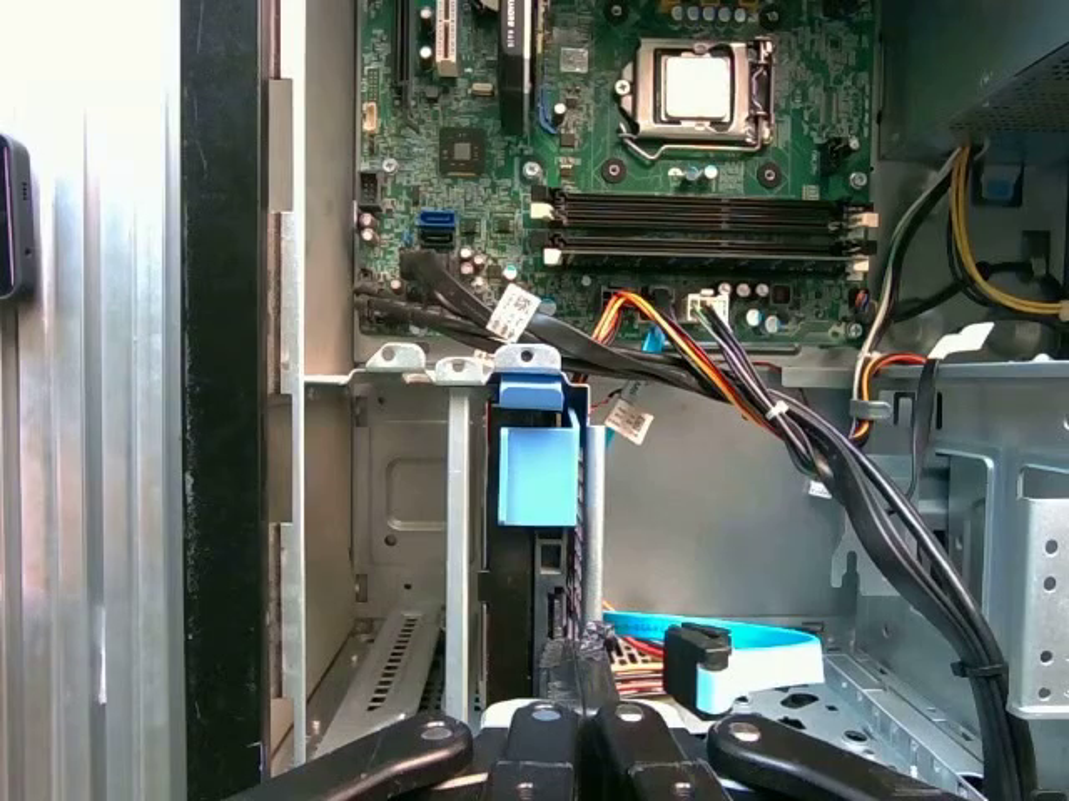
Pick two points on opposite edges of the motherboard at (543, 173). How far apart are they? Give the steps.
True span ≈ 23.9 cm
Opposite edges: (359, 173), (869, 173)
Apparent span = 869 - 359 = 510 px
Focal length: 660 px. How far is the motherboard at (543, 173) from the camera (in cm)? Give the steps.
Depth = focal length · true span / apparent span = 660 · 23.9 / 510 = 30.9 cm
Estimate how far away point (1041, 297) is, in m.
0.327
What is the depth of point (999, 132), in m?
0.287
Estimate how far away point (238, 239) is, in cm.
15.1
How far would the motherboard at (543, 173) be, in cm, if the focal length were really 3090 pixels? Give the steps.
Depth = focal length · true span / apparent span = 3090 · 23.9 / 510 = 144.8 cm
